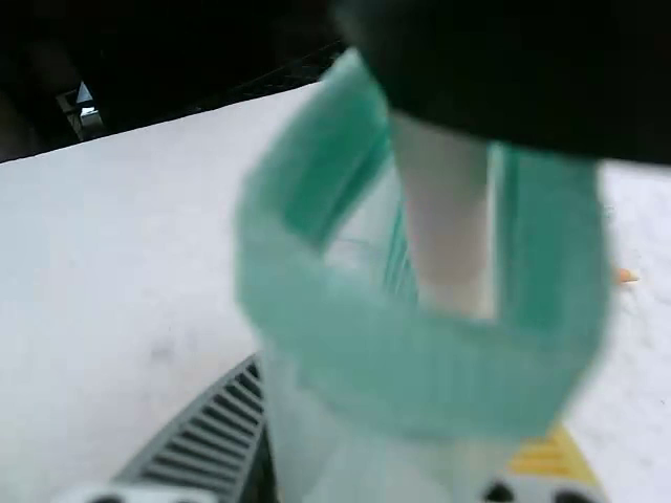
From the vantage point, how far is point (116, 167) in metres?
0.42

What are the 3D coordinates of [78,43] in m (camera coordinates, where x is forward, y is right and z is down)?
(0.650, -0.354, -0.286)

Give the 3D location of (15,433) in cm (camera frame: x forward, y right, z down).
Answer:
(26.0, -17.7, 10.0)

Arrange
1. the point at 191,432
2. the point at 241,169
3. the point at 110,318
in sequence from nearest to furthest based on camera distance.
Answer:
1. the point at 191,432
2. the point at 110,318
3. the point at 241,169

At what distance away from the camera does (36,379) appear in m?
0.28

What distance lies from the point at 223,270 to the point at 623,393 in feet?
0.82

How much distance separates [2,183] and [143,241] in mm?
173

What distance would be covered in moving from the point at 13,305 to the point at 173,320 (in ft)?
0.39

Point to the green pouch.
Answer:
[419, 367]

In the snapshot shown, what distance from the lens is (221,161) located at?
0.41 meters

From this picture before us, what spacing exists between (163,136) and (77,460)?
29.9 centimetres

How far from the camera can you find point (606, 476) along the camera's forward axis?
22.1cm

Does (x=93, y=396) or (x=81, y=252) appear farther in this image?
(x=81, y=252)

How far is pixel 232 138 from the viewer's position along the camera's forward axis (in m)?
0.44

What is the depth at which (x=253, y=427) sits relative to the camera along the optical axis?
97mm

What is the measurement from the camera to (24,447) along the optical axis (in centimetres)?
25.4

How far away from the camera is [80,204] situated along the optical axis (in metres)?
0.39

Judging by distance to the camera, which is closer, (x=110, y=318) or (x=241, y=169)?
(x=110, y=318)
